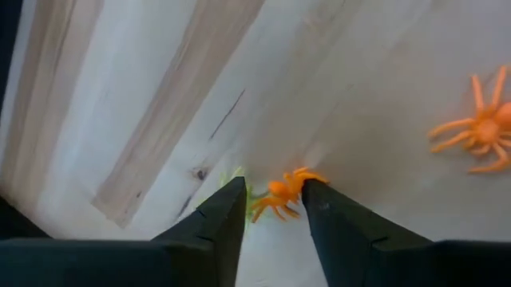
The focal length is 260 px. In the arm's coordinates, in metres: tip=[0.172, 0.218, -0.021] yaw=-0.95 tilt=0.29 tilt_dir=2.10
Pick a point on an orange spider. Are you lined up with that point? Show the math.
Orange spider: at (284, 191)
Where the gripper would land: (281, 190)
Offset right in the image: about 0.003 m
Offset up in the image: about 0.005 m
Image right, in the arm's axes = (cos(yaw), sin(yaw)) = (cos(-0.95), sin(-0.95)) = (0.582, -0.813)
Image up, in the arm's axes = (-sin(yaw), cos(yaw)) = (0.813, 0.582)
Move = offset right * image right + offset up * image up = 0.003 * (0.582, -0.813) + 0.005 * (0.813, 0.582) = (0.006, 0.000) m
Goal = tip + move = (0.172, 0.218) + (0.006, 0.000) = (0.178, 0.218) m
Length of the move = sqrt(0.006^2 + 0.000^2) = 0.006 m
Lined up (within 0.02 m)? 0.006 < 0.02, so yes
